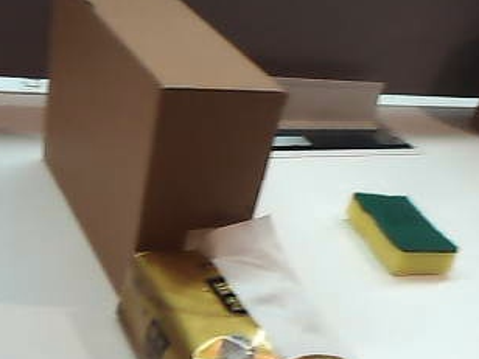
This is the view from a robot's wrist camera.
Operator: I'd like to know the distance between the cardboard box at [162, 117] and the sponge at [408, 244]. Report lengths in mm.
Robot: 304 mm
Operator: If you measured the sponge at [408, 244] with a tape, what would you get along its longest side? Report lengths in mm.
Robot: 118 mm
